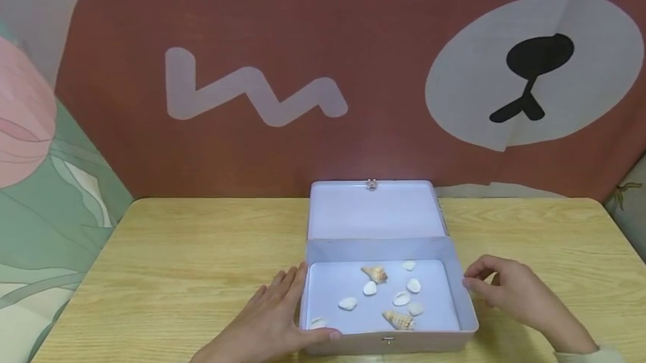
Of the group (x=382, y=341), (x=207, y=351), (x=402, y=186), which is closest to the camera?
(x=207, y=351)

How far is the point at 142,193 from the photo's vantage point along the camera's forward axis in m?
0.785

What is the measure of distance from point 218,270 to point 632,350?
679 mm

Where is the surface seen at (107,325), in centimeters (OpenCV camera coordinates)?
(-33.3, 25.0, 58.0)

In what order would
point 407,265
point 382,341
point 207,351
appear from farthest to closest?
point 407,265 > point 382,341 > point 207,351

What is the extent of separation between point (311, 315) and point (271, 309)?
12.1cm

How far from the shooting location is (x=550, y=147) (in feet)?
2.054

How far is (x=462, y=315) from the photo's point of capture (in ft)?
1.751

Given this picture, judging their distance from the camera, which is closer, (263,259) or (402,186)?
(263,259)

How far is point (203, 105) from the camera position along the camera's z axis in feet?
1.971

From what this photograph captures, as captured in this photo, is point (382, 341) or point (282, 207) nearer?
point (382, 341)

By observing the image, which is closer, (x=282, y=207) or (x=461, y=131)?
(x=461, y=131)

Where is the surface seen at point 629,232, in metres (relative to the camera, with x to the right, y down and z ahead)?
(0.613, 0.112, 0.642)

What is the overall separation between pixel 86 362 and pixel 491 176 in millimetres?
761

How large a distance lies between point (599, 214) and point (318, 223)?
58.5 cm

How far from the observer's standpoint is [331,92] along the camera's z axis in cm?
57.8

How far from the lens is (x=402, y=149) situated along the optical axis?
653mm

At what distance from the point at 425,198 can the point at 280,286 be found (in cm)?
33.9

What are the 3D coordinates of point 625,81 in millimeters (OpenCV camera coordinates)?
(475, -175, 518)

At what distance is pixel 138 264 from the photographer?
662 mm

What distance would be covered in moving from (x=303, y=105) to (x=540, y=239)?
530 millimetres

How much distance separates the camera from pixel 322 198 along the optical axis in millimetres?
687

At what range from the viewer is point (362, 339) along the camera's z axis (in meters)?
0.464
